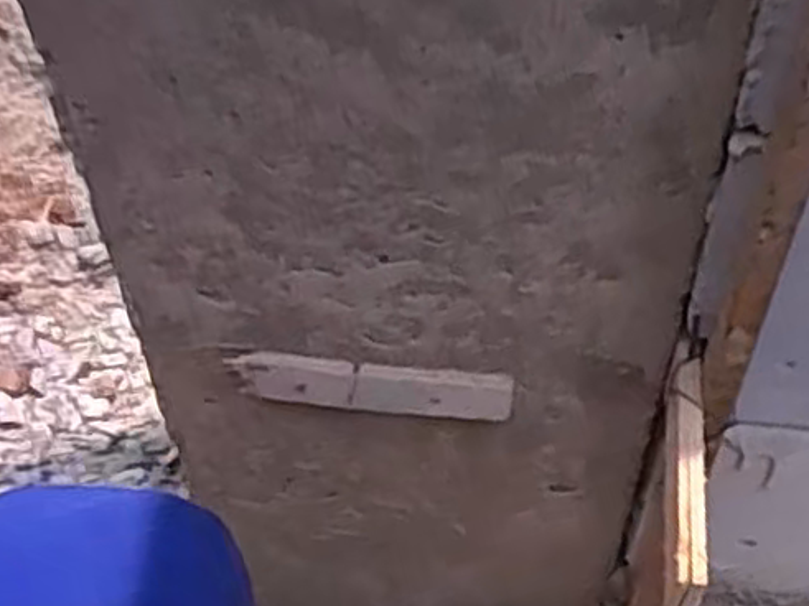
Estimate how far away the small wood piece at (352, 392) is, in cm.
62.0
